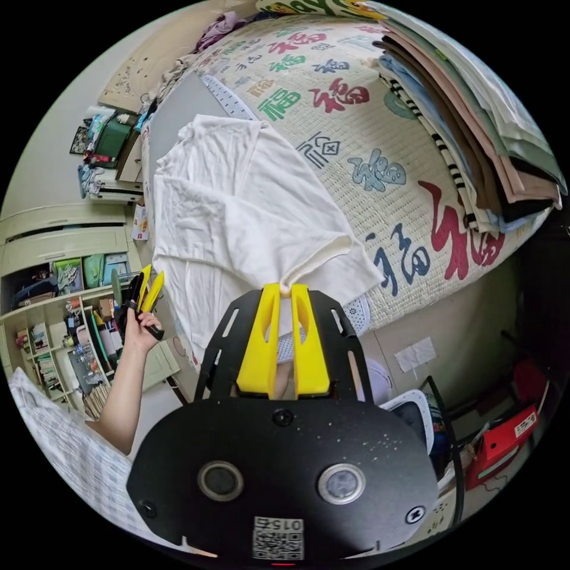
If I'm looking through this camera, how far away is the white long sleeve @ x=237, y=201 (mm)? Maybe 297 mm.
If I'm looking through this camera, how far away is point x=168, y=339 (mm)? Maybe 1611 mm.
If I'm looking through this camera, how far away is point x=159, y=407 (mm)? Maybe 1604 mm.
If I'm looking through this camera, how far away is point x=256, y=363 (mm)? Maybe 67 mm.
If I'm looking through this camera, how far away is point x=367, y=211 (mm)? Maybe 233 mm.
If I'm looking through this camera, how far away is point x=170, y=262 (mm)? Maybe 429 mm.
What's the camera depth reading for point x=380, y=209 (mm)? About 224 mm from the camera.
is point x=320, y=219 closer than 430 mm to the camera yes
